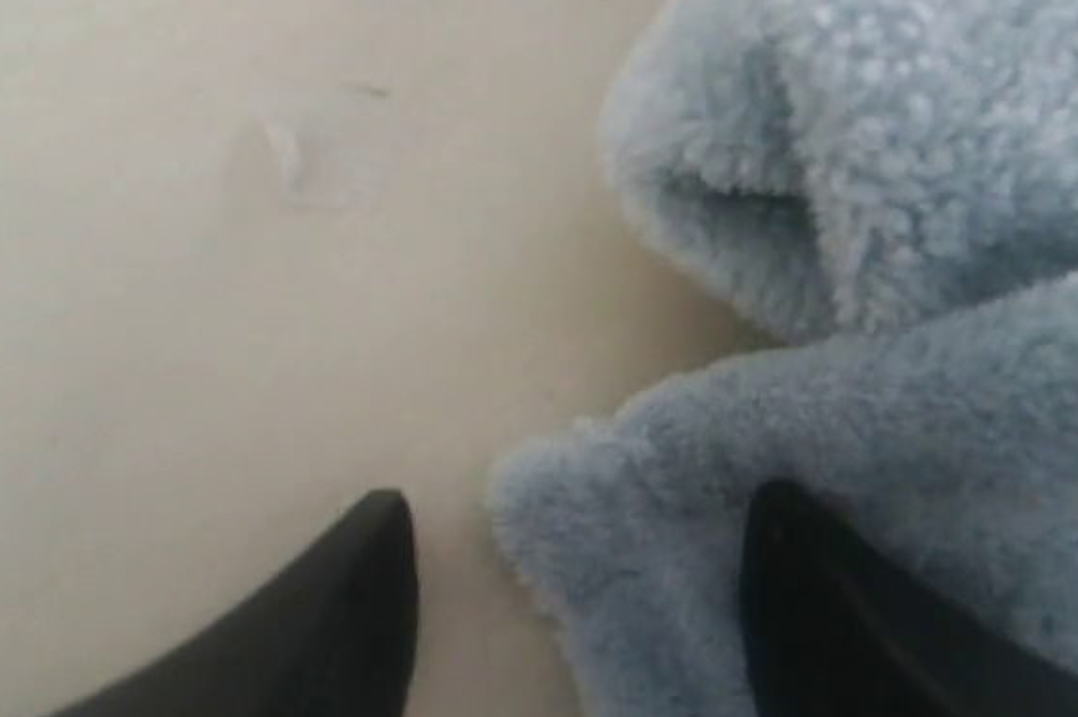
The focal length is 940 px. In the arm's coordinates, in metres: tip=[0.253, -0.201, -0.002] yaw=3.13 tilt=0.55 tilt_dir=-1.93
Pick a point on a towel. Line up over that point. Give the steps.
Towel: at (912, 143)
Spot straight below the gripper: (585, 594)
Error right in the image ~ 0.019 m
Error up in the image ~ 0.044 m
Image right, in the arm's axes = (cos(yaw), sin(yaw)) = (cos(3.13), sin(3.13)) = (-1.000, 0.012)
Image up, in the arm's axes = (-sin(yaw), cos(yaw)) = (-0.012, -1.000)
Move = error right * image right + error up * image up = 0.019 * (-1.000, 0.012) + 0.044 * (-0.012, -1.000) = (-0.020, -0.044) m
Target = tip + move = (0.253, -0.201) + (-0.020, -0.044) = (0.233, -0.245) m
Distance to move = sqrt((-0.020)**2 + (-0.044)**2) = 0.048 m
Lined up before the move (within 0.02 m)? 0.048 >= 0.02, so no
